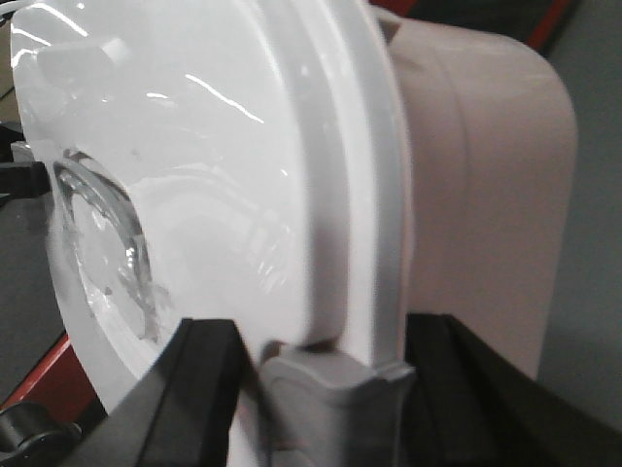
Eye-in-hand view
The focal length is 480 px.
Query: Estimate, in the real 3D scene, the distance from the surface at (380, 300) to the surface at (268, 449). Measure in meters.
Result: 0.05
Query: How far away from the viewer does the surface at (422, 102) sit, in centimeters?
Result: 11
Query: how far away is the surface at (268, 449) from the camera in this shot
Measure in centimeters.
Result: 11
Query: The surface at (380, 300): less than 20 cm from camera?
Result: Yes
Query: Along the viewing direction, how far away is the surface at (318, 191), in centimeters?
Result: 9
